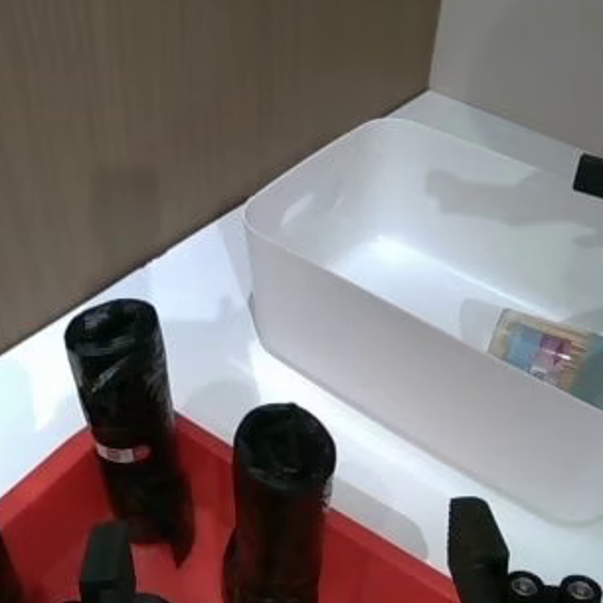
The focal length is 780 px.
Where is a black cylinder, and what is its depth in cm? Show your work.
Position in the image: (279, 516)
Edge pixels: (234, 526), (322, 534)
Apparent size = sqrt((322 - 234)^2 + (534 - 526)^2) = 88 px
Physical size ≈ 3.9 cm
Distance = focal length * physical size / apparent size = 780 * 3.9 / 88 = 34.6 cm
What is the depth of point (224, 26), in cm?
60.6
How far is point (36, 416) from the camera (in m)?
0.548
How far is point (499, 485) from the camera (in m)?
0.488
